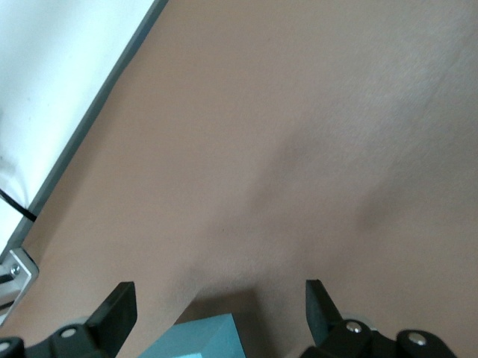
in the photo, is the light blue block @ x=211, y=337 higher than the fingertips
No.
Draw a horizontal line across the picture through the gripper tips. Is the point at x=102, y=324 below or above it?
The point at x=102, y=324 appears below the gripper tips in the picture.
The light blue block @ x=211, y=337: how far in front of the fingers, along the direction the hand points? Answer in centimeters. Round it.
3cm from the fingertips.
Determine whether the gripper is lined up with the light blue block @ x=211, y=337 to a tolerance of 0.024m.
No.
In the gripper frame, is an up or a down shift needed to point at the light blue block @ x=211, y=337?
It's down.
